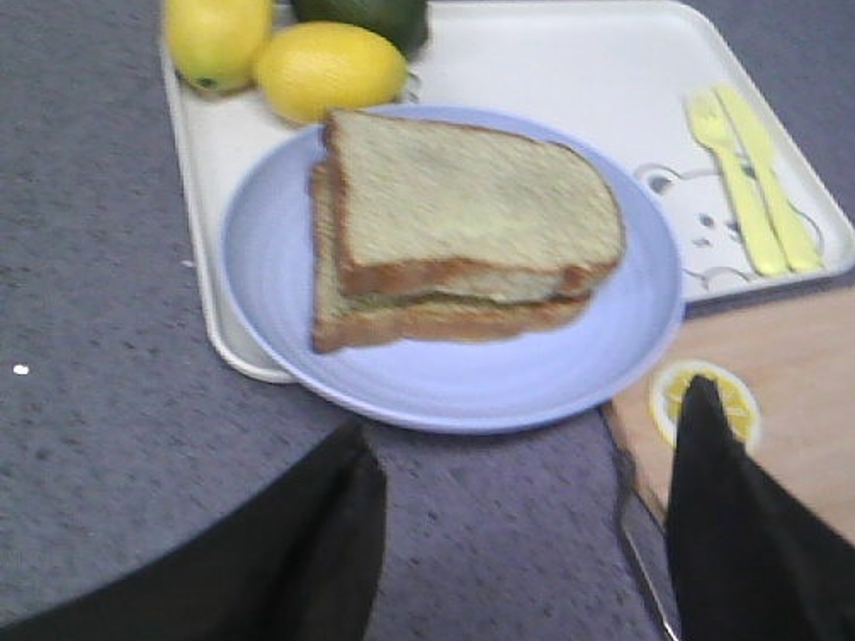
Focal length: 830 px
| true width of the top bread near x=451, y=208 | 0.14 m |
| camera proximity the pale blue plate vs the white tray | the pale blue plate |
